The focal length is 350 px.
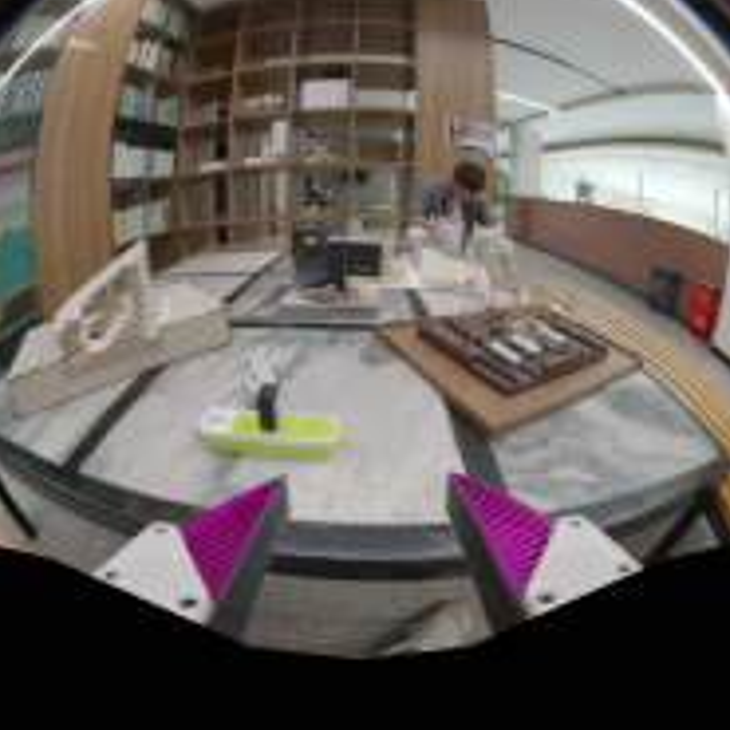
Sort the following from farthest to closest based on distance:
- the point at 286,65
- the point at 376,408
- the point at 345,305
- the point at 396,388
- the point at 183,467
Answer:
the point at 286,65 → the point at 345,305 → the point at 396,388 → the point at 376,408 → the point at 183,467

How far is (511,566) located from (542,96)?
7331 millimetres

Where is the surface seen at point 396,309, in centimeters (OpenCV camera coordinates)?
(9.1, -15.9, 98.5)

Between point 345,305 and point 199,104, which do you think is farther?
point 199,104

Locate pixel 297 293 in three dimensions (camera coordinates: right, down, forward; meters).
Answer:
(-0.214, -0.226, 1.075)

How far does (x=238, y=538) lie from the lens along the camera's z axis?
4.09 inches

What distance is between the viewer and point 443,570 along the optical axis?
310 mm

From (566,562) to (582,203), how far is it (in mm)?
6884

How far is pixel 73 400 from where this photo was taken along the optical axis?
0.488 meters

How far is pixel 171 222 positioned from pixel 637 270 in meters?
6.133

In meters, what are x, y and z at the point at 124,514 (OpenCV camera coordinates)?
(-0.288, 0.187, 0.308)

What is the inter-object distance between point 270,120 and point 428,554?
3399 millimetres

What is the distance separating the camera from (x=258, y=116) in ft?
7.720

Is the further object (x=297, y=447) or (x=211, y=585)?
(x=297, y=447)

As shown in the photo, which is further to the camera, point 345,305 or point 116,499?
point 345,305

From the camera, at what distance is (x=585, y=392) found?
0.574 meters

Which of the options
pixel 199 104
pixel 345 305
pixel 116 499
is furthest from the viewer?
pixel 199 104

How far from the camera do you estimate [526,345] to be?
0.655 metres

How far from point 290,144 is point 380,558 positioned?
3128 mm

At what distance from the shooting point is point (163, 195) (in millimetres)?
2561

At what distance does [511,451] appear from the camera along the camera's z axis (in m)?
0.452

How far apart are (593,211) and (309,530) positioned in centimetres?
658.6

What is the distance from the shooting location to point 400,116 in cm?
251.0
